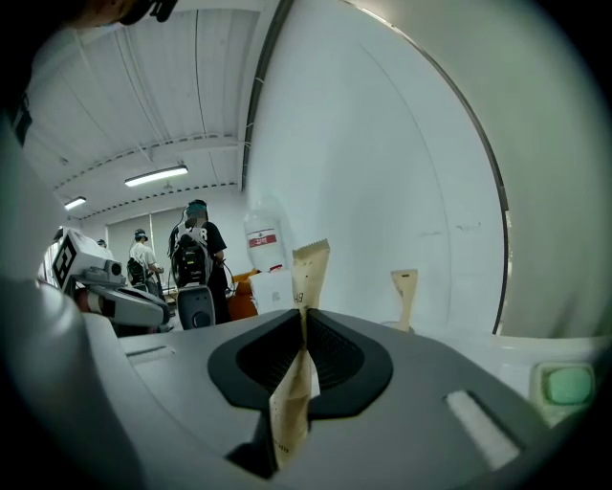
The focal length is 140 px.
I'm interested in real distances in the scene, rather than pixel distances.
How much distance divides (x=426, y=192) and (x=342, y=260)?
32.7 cm

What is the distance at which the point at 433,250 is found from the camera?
22.0 centimetres

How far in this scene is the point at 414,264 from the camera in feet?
0.85

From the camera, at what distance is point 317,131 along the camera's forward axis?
468 mm

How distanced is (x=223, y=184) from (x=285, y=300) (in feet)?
12.99

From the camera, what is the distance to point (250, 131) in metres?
1.80

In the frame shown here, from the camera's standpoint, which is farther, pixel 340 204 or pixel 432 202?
pixel 340 204

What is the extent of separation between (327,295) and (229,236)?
3781 mm

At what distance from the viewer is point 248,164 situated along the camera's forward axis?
2.48 meters

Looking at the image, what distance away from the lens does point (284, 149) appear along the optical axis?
78.9cm

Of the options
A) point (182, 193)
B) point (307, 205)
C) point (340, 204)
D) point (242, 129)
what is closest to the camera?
point (340, 204)

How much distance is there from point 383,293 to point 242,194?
4336 mm

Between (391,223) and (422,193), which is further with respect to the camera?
(391,223)

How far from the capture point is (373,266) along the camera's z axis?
364mm

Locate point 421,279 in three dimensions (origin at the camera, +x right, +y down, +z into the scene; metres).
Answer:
(0.237, 0.083, 0.248)

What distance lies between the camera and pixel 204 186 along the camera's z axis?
333.9 centimetres

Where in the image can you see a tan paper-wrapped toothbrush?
(309, 278)

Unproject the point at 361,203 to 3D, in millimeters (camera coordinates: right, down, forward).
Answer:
(147, -98, 365)
